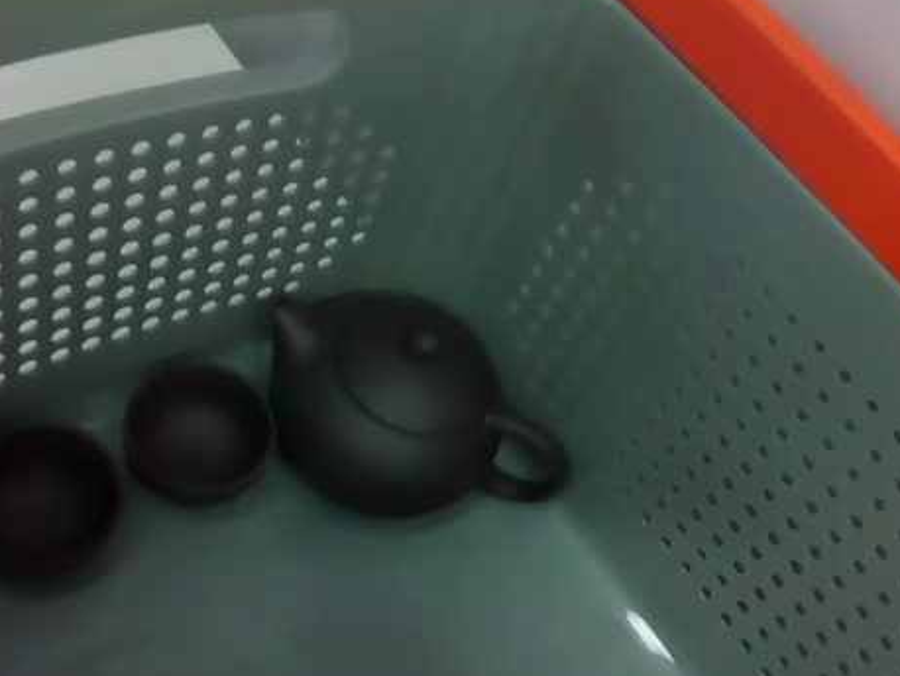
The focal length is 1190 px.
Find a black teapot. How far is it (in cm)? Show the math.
Location: (393, 419)
Edge pixels: (403, 295), (429, 509)
Size in pixels = √((429 - 403)² + (509 - 295)²) = 216 px
True size ≈ 7.4 cm
Distance = focal length · true size / size in pixels = 1190 · 7.4 / 216 = 40.8 cm
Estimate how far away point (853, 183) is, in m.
0.294
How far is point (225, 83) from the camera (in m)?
0.323
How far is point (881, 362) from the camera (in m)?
0.305
